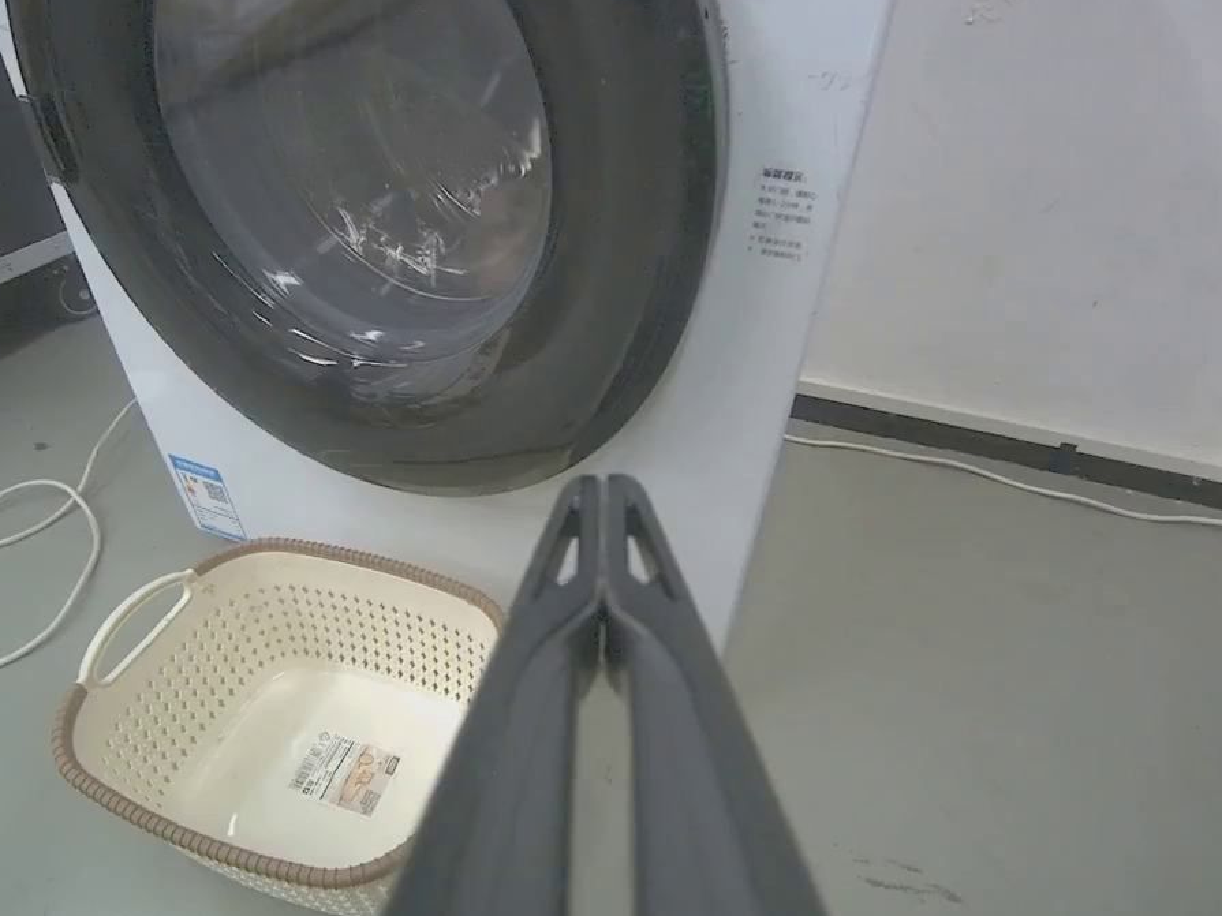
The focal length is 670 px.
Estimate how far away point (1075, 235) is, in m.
0.767
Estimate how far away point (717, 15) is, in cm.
30.4
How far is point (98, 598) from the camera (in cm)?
72.6
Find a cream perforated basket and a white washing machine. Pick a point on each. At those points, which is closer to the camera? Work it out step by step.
Cream perforated basket: pixel (253, 740), depth ≈ 60.0 cm
White washing machine: pixel (453, 191), depth ≈ 44.6 cm
Comparison: 44.6 < 60.0
Answer: white washing machine
